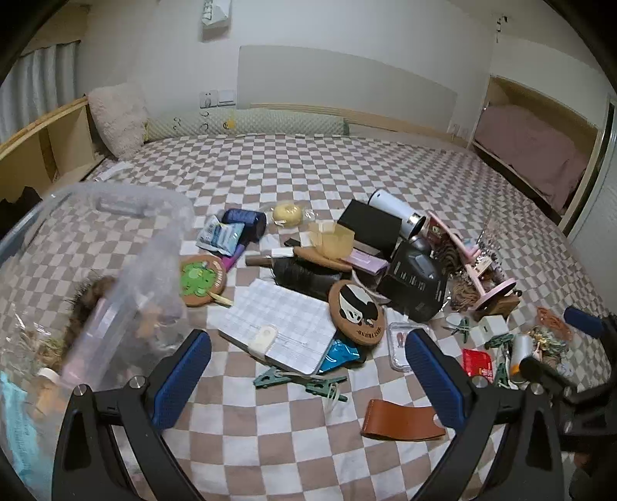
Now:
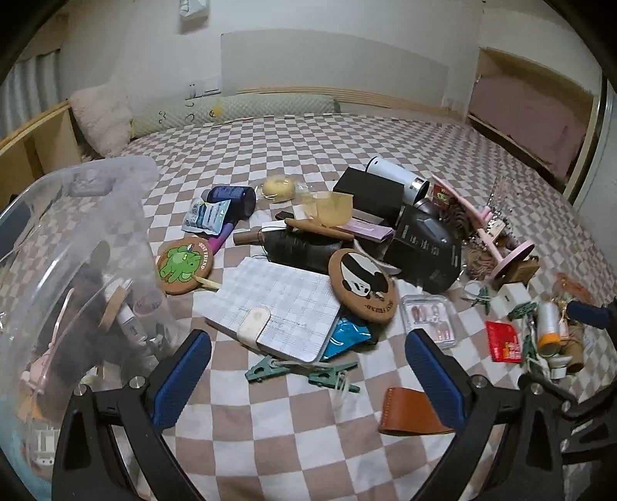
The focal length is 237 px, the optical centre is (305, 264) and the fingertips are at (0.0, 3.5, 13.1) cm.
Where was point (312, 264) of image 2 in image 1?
[315, 289]
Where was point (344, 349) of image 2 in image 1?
[337, 365]
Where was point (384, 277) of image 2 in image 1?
[375, 306]
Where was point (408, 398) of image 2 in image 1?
[387, 408]
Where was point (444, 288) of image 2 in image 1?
[427, 318]
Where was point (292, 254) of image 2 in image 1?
[298, 280]
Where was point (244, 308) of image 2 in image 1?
[255, 325]
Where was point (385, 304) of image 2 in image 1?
[373, 330]
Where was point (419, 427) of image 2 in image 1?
[395, 433]
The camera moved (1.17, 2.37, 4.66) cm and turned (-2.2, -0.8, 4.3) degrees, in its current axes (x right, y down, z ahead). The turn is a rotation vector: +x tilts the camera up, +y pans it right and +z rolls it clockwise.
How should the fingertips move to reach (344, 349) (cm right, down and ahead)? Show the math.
In image 1: (337, 365)
Lens distortion: small
Corrected for the turn = (337, 365) rotated by (2.2, 0.8, -4.3) degrees = (347, 352)
Disparity in x = 347 - 344 = 3 px, too small to triangulate
Estimated depth ≈ 22.5 cm
Right of the camera ≈ 3.9 cm
Down from the camera ≈ 8.6 cm
Offset = (right, down, depth) - fingertips = (3.9, 8.6, 22.5) - (0.0, 3.5, 13.1) = (3.9, 5.1, 9.4) cm
Would closing now pinch that exact spot? no
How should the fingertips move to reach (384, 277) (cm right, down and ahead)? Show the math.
In image 1: (375, 306)
Lens distortion: too large to triangulate
Estimated depth ≈ 28.3 cm
Right of the camera ≈ 9.8 cm
Down from the camera ≈ 1.7 cm
Offset = (right, down, depth) - fingertips = (9.8, 1.7, 28.3) - (0.0, 3.5, 13.1) = (9.8, -1.8, 15.2) cm
Would closing now pinch that exact spot? no
